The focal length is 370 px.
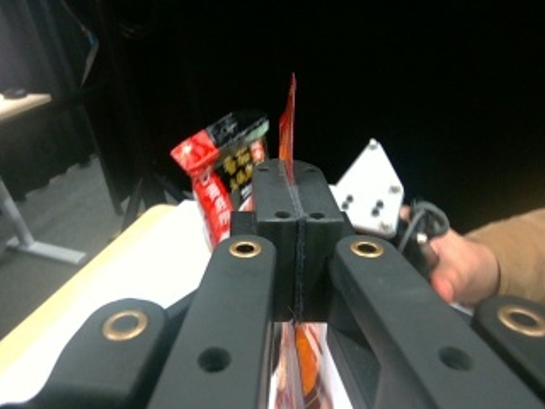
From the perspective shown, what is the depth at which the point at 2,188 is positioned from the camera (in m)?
1.610

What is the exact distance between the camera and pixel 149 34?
118.2 centimetres

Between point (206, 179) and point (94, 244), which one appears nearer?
point (206, 179)

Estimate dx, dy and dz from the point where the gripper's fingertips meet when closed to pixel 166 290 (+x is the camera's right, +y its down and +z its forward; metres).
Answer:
(-0.154, 0.128, 0.416)

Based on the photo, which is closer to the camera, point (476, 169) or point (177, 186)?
point (476, 169)

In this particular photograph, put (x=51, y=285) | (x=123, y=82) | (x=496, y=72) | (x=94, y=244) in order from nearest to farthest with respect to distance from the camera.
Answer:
1. (x=496, y=72)
2. (x=123, y=82)
3. (x=51, y=285)
4. (x=94, y=244)

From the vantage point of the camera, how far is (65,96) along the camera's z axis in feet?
4.315

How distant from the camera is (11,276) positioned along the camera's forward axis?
163.2 centimetres

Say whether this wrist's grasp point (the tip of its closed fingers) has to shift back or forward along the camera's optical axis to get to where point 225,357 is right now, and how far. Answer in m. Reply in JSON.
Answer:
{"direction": "back", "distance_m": 0.056}

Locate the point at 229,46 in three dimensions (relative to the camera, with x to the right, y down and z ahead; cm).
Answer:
(-12.5, -45.1, 105.2)

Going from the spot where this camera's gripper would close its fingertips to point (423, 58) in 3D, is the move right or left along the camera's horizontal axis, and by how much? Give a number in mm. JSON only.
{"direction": "right", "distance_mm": 336}

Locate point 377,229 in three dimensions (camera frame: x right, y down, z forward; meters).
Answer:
(0.066, 0.016, 0.236)

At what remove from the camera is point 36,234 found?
6.282ft

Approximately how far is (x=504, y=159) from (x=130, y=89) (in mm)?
1162

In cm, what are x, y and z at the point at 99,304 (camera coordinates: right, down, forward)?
(-24.5, 14.1, 51.3)

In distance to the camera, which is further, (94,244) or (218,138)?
(94,244)

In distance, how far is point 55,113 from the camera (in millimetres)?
1245

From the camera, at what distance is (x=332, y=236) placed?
0.292 feet

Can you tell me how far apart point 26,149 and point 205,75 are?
1.666 meters

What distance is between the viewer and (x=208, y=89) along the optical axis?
45.64 inches

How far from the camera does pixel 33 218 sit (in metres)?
2.058

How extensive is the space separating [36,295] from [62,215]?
26.12 inches

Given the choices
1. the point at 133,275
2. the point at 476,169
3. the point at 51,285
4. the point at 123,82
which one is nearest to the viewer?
the point at 133,275

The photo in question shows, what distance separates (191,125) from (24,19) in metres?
0.691

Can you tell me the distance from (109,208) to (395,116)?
1.711 meters

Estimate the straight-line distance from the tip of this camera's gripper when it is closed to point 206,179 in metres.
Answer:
0.360

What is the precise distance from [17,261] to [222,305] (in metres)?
2.078
